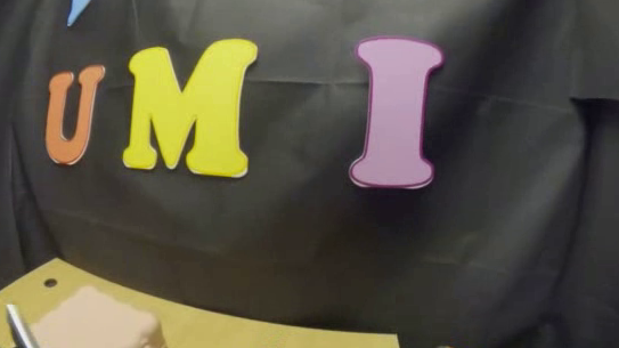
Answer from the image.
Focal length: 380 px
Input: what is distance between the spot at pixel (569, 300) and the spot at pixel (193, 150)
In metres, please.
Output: Roughly 0.930 metres.
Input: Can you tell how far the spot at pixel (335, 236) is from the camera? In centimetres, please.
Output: Roughly 74.9 centimetres.
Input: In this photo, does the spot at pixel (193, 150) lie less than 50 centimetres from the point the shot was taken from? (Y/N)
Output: N.
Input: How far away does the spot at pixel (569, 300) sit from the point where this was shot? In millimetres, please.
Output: Roughly 664 millimetres.
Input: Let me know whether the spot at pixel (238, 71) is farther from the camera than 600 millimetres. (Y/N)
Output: Y.
